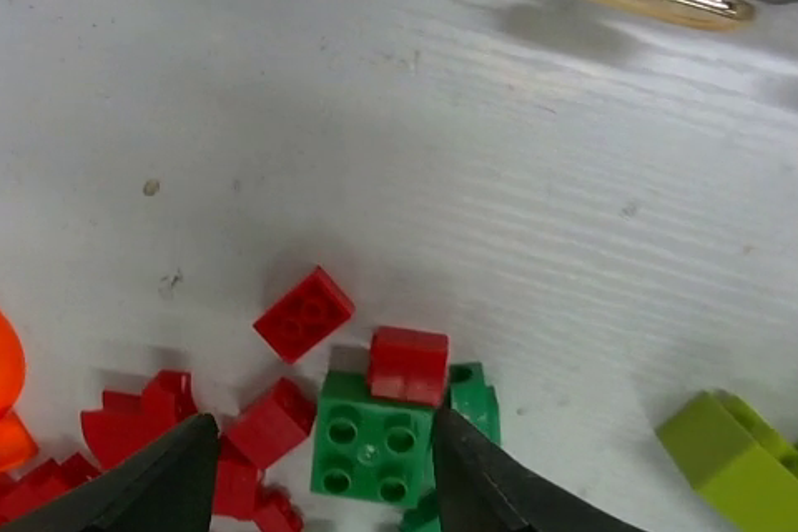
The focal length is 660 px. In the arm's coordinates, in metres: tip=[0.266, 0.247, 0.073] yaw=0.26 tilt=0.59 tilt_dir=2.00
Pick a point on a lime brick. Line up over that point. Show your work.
Lime brick: at (733, 459)
Spot straight below the gripper: (348, 358)
Offset right in the picture: about 0.099 m
Offset up in the picture: about -0.016 m
Picture right, in the arm's axes = (cos(yaw), sin(yaw)) = (cos(0.26), sin(0.26)) = (0.966, 0.257)
Picture up, in the arm's axes = (-sin(yaw), cos(yaw)) = (-0.257, 0.966)
Move = offset right * picture right + offset up * picture up = 0.099 * (0.966, 0.257) + (-0.016) * (-0.257, 0.966) = (0.100, 0.010) m
Target = tip + move = (0.266, 0.247) + (0.100, 0.010) = (0.366, 0.257) m
Length of the move = sqrt(0.100^2 + 0.010^2) = 0.100 m
Lined up to begin with (within 0.02 m)? 0.100 >= 0.02, so no
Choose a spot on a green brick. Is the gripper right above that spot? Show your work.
Green brick: at (371, 443)
Spot straight below the gripper: (348, 358)
Offset right in the picture: about 0.008 m
Offset up in the picture: about -0.019 m
Picture right, in the arm's axes = (cos(yaw), sin(yaw)) = (cos(0.26), sin(0.26)) = (0.966, 0.257)
Picture up, in the arm's axes = (-sin(yaw), cos(yaw)) = (-0.257, 0.966)
Move = offset right * picture right + offset up * picture up = 0.008 * (0.966, 0.257) + (-0.019) * (-0.257, 0.966) = (0.013, -0.016) m
Target = tip + move = (0.266, 0.247) + (0.013, -0.016) = (0.279, 0.231) m
Length of the move = sqrt(0.013^2 + (-0.016)^2) = 0.021 m
Lined up (within 0.02 m)? 0.021 >= 0.02, so no
